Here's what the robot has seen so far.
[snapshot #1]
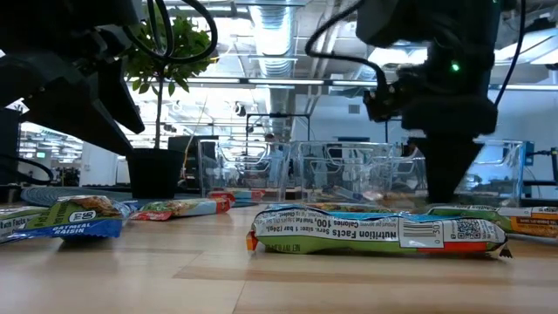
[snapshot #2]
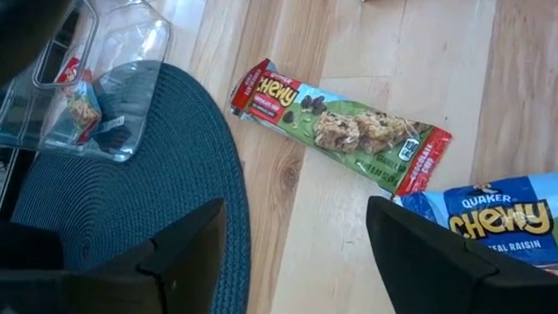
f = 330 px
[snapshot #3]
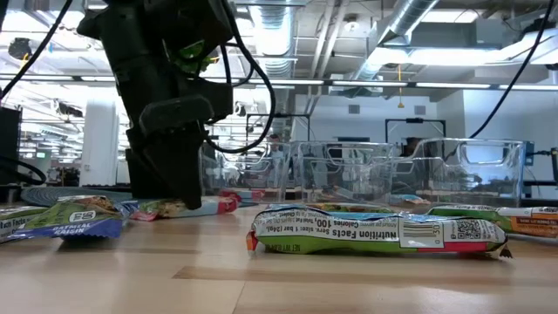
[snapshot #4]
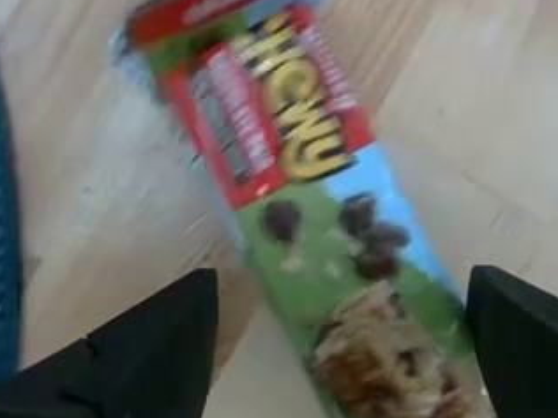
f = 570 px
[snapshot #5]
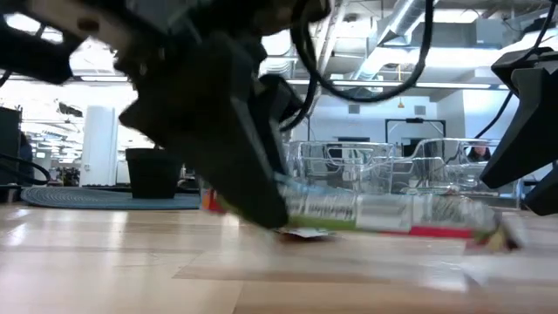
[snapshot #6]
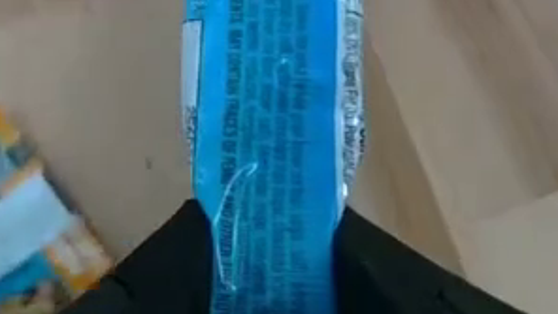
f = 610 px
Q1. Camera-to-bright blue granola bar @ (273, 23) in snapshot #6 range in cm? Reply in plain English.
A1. Somewhere near 9.4 cm.

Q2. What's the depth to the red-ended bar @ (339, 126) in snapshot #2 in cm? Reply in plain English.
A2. I'd say 17.5 cm.

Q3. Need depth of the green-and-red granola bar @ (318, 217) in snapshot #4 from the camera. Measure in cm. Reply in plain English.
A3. The depth is 10.2 cm.

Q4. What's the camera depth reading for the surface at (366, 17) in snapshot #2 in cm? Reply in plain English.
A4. About 19.8 cm.

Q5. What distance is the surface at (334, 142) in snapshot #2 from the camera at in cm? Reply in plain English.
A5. The surface at (334, 142) in snapshot #2 sits about 17.4 cm away.

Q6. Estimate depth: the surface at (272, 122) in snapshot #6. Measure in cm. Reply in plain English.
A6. 9.2 cm.

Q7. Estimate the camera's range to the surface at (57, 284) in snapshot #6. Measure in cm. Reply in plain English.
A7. 11.6 cm.

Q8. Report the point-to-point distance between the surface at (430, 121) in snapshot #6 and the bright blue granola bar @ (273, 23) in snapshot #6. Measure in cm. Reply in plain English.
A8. Roughly 5.1 cm in a straight line.

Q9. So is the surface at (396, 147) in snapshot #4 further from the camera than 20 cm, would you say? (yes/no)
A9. No.

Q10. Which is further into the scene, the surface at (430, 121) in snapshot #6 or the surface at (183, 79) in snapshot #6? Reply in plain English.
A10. The surface at (430, 121) in snapshot #6, by depth.

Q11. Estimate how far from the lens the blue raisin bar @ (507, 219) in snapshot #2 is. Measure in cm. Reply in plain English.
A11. Maybe 12.4 cm.

